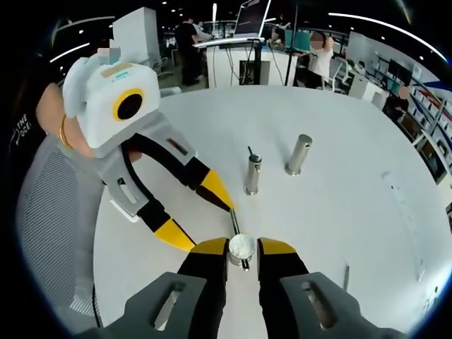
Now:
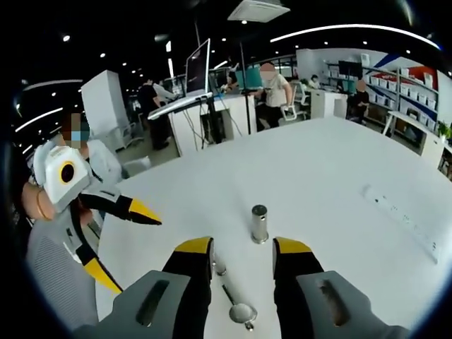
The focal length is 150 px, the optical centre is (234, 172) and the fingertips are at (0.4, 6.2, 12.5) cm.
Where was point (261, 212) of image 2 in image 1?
[307, 140]
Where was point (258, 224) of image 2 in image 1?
[299, 152]
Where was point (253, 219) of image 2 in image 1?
[295, 147]
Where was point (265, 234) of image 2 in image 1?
[298, 168]
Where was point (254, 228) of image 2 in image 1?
[291, 158]
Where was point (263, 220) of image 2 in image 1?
[306, 149]
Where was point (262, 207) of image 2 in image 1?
[307, 137]
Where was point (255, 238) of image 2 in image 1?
[289, 169]
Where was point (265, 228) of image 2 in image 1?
[302, 161]
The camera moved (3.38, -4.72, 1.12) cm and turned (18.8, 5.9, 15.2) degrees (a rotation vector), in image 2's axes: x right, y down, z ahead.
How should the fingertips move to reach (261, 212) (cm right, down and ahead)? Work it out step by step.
Match in image 1: (307, 140)
Lens distortion: too large to triangulate
Depth by eye ≈ 17.2 cm
Right of the camera ≈ 3.2 cm
Down from the camera ≈ 4.8 cm
Offset = (right, down, depth) − fingertips = (3.2, 4.8, 17.2) − (0.4, 6.2, 12.5) = (2.8, -1.4, 4.7) cm
Between the fingers? no
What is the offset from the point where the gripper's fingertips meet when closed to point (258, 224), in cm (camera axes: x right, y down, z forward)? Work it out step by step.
Match in image 1: (299, 152)
Lens distortion: too large to triangulate
Depth by eye ≈ 17.9 cm
Right of the camera ≈ 3.0 cm
Down from the camera ≈ 6.5 cm
Offset = (right, down, depth) − fingertips = (3.0, 6.5, 17.9) − (0.4, 6.2, 12.5) = (2.6, 0.3, 5.4) cm
Between the fingers? no
